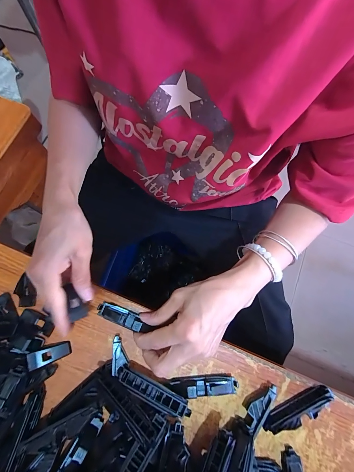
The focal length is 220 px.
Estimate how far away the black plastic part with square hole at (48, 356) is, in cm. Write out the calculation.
Endpoints: (27, 364), (70, 344)
Physical size ~ 5.4 cm
Size in the image = sqrt((70 - 27)**2 + (364 - 344)**2) = 47 px
Distance from the camera = focal length * physical size / size in the image = 220 * 5.4 / 47 = 25.3 cm
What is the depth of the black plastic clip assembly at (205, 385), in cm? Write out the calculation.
Endpoints: (169, 389), (237, 382)
Physical size ~ 7.5 cm
Size in the image = sqrt((237 - 169)**2 + (389 - 382)**2) = 68 px
Distance from the camera = focal length * physical size / size in the image = 220 * 7.5 / 68 = 24.3 cm
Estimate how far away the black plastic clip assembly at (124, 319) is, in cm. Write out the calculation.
Endpoints: (98, 305), (153, 330)
Physical size ~ 7.2 cm
Size in the image = sqrt((153 - 98)**2 + (330 - 305)**2) = 60 px
Distance from the camera = focal length * physical size / size in the image = 220 * 7.2 / 60 = 26.4 cm
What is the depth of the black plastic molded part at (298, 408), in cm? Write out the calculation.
Endpoints: (264, 430), (331, 391)
Physical size ~ 8.4 cm
Size in the image = sqrt((331 - 264)**2 + (430 - 391)**2) = 78 px
Distance from the camera = focal length * physical size / size in the image = 220 * 8.4 / 78 = 23.7 cm
